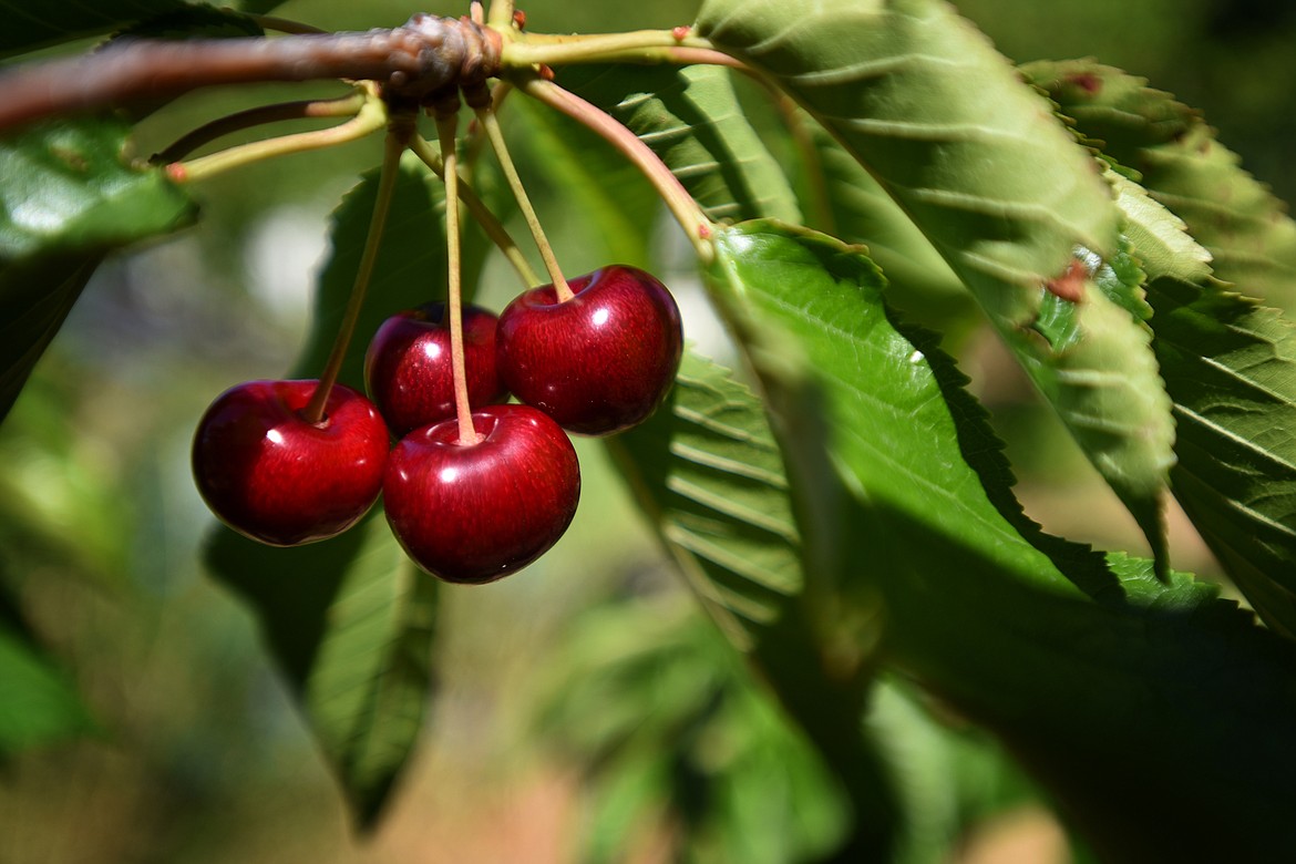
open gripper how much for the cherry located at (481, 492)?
0.023 meters
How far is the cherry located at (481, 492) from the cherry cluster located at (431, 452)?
0.009 meters
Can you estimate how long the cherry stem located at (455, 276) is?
0.040 meters
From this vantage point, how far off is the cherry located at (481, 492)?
0.180 meters
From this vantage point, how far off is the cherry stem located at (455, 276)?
0.185 meters
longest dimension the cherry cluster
0.060 meters
